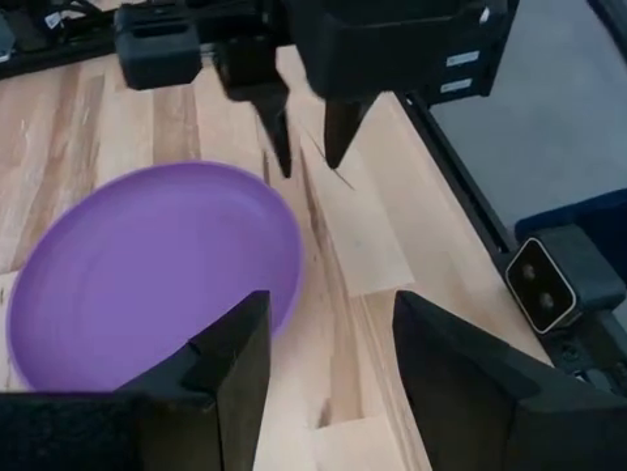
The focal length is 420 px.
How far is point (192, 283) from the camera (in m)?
0.287
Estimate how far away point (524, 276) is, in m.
0.237
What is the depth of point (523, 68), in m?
1.494
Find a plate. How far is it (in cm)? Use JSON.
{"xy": [156, 288], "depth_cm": 29.0}
